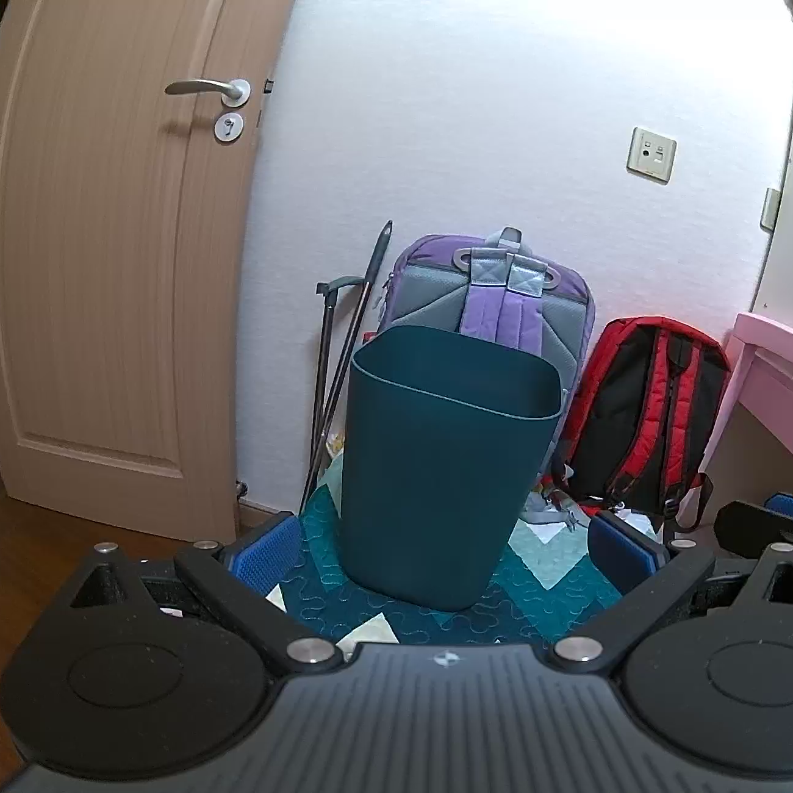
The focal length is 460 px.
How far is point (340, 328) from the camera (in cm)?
81.9
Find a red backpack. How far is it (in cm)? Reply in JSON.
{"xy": [648, 398], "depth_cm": 72.7}
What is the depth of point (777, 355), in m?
0.613
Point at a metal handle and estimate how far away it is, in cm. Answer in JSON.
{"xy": [235, 92], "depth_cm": 55.7}
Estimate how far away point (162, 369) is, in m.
0.770
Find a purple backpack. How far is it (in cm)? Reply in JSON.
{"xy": [488, 290], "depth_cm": 60.3}
